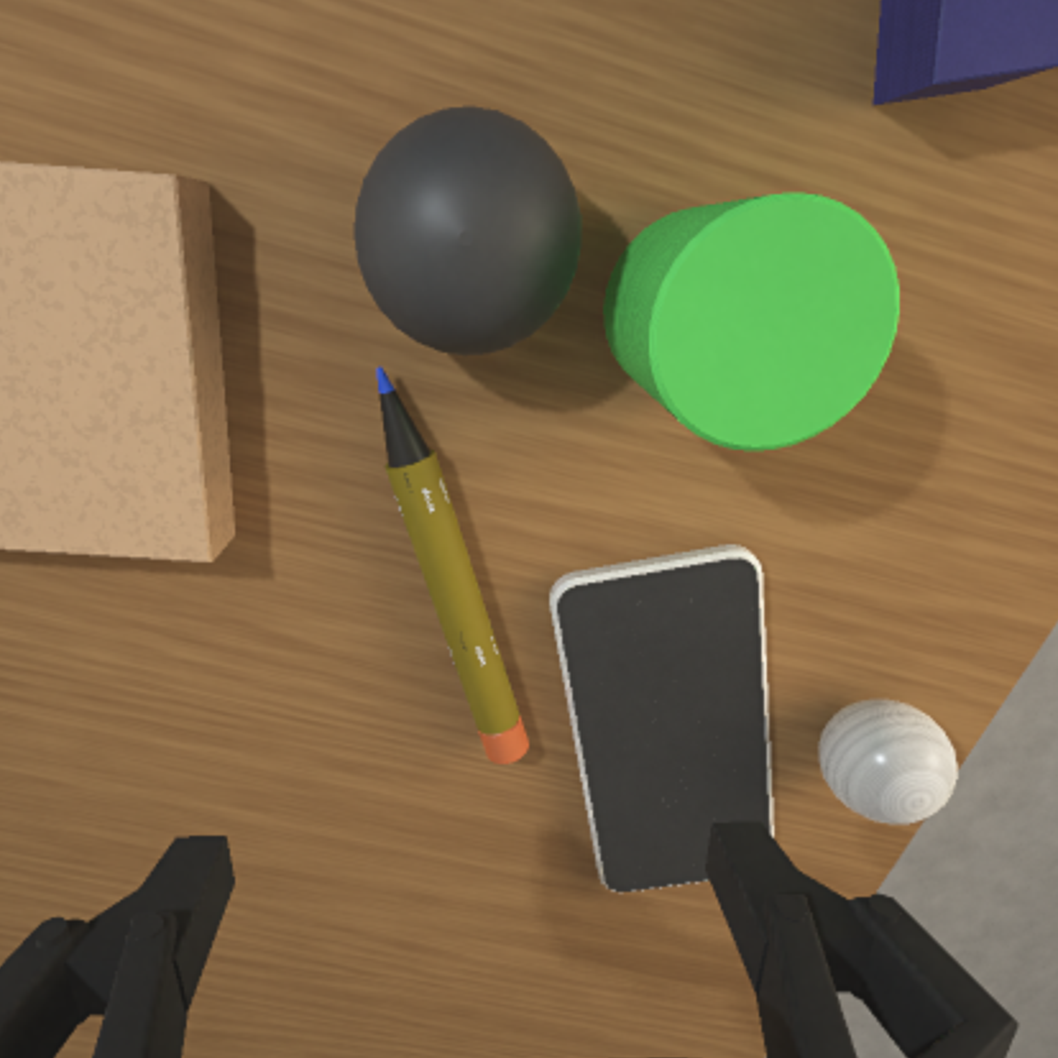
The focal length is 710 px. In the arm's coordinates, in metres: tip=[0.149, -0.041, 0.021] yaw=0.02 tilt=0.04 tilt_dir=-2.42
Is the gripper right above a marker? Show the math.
Marker: pixel (451, 578)
Spot straight below the gripper: (475, 593)
Gap right in the picture ≈ -0.008 m
Gap up in the picture ≈ 0.007 m
Picture right, in the arm's axes = (cos(yaw), sin(yaw)) = (cos(0.02), sin(0.02)) = (1.000, 0.020)
Picture up, in the arm's axes = (-sin(yaw), cos(yaw)) = (-0.020, 1.000)
Move = gap right × picture right + gap up × picture up = -0.008 × (1.000, 0.020) + 0.007 × (-0.020, 1.000) = (-0.008, 0.007) m
Target = tip + move = (0.149, -0.041) + (-0.008, 0.007) = (0.141, -0.034) m
Length of the move = √((-0.008)² + 0.007²) = 0.011 m
Lined up (within 0.02 m)? 0.011 < 0.02, so yes
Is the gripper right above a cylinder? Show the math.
Cylinder: pixel (755, 315)
Spot straight below the gripper: (475, 593)
Gap right in the picture ≈ 0.062 m
Gap up in the picture ≈ 0.093 m
Picture right, in the arm's axes = (cos(yaw), sin(yaw)) = (cos(0.02), sin(0.02)) = (1.000, 0.020)
Picture up, in the arm's axes = (-sin(yaw), cos(yaw)) = (-0.020, 1.000)
Move = gap right × picture right + gap up × picture up = 0.062 × (1.000, 0.020) + 0.093 × (-0.020, 1.000) = (0.060, 0.094) m
Target = tip + move = (0.149, -0.041) + (0.060, 0.094) = (0.209, 0.053) m
Length of the move = √(0.060² + 0.094²) = 0.112 m
Lined up (within 0.02 m)? 0.112 ≥ 0.02, so no
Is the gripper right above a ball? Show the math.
Ball: pixel (468, 231)
Spot straight below the gripper: (475, 593)
Gap right in the picture ≈ 0.000 m
Gap up in the picture ≈ 0.109 m
Picture right, in the arm's axes = (cos(yaw), sin(yaw)) = (cos(0.02), sin(0.02)) = (1.000, 0.020)
Picture up, in the arm's axes = (-sin(yaw), cos(yaw)) = (-0.020, 1.000)
Move = gap right × picture right + gap up × picture up = 0.000 × (1.000, 0.020) + 0.109 × (-0.020, 1.000) = (-0.002, 0.109) m
Target = tip + move = (0.149, -0.041) + (-0.002, 0.109) = (0.147, 0.068) m
Length of the move = √((-0.002)² + 0.109²) = 0.109 m
Lined up (within 0.02 m)? 0.109 ≥ 0.02, so no
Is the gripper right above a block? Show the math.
Block: pixel (972, 16)
Spot straight below the gripper: (475, 593)
Gap right in the picture ≈ 0.115 m
Gap up in the picture ≈ 0.153 m
Picture right, in the arm's axes = (cos(yaw), sin(yaw)) = (cos(0.02), sin(0.02)) = (1.000, 0.020)
Picture up, in the arm's axes = (-sin(yaw), cos(yaw)) = (-0.020, 1.000)
Move = gap right × picture right + gap up × picture up = 0.115 × (1.000, 0.020) + 0.153 × (-0.020, 1.000) = (0.112, 0.155) m
Target = tip + move = (0.149, -0.041) + (0.112, 0.155) = (0.261, 0.114) m
Length of the move = √(0.112² + 0.155²) = 0.191 m
Lined up (within 0.02 m)? 0.191 ≥ 0.02, so no
